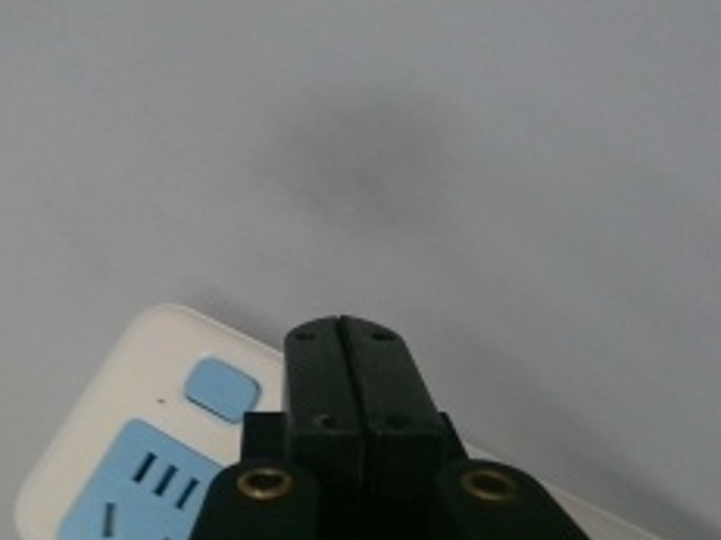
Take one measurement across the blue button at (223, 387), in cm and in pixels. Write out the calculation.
Physical span: about 1.2 cm
Edge pixels: (209, 411), (235, 368)
Apparent span = sqrt((235 - 209)^2 + (411 - 368)^2) = 50 px
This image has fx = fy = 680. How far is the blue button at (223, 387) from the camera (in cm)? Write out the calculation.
Distance = focal length * physical span / apparent span = 680 * 1.2 / 50 = 16.3 cm
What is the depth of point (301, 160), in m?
0.225
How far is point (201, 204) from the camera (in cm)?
22.5
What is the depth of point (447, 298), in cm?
19.6
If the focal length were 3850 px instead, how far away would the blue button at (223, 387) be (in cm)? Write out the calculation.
Distance = focal length * physical span / apparent span = 3850 * 1.2 / 50 = 92.4 cm
